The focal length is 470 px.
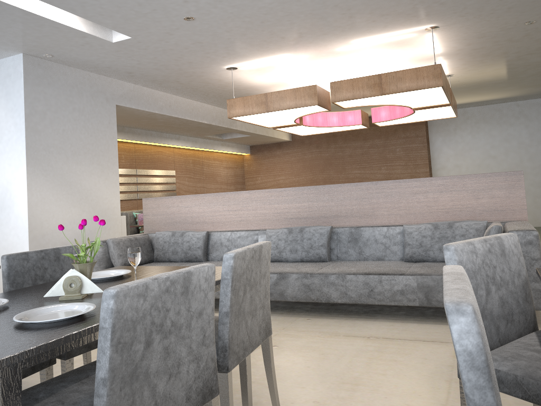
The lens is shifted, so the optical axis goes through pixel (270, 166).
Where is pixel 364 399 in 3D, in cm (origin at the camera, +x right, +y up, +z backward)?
(42, -105, -210)

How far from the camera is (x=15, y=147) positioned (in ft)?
15.1

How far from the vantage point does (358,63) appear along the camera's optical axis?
579 cm

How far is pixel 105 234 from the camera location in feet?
17.7

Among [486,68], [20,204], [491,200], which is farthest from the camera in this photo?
[486,68]

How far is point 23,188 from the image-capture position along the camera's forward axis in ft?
14.9

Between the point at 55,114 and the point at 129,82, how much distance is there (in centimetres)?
126

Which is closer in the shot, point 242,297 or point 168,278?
point 168,278

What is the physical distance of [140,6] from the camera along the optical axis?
369 centimetres

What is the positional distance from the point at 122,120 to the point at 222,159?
3.80 m

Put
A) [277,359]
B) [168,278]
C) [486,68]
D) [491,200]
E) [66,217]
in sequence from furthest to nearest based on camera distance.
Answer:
[486,68]
[66,217]
[491,200]
[277,359]
[168,278]

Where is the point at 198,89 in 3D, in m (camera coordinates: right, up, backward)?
(-1.02, 1.08, -6.59)

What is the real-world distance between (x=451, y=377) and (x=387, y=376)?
0.30m

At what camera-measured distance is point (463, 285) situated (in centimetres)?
82

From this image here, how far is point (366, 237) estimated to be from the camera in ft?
13.0

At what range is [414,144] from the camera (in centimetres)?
967

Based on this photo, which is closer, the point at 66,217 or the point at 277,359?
the point at 277,359

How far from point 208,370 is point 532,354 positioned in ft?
2.91

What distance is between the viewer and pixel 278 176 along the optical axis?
1096 cm

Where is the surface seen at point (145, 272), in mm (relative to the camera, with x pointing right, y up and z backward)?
(-562, -476, -2093)

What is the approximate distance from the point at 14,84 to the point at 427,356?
14.4ft

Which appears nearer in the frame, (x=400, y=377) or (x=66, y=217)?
(x=400, y=377)

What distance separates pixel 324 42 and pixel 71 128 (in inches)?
113
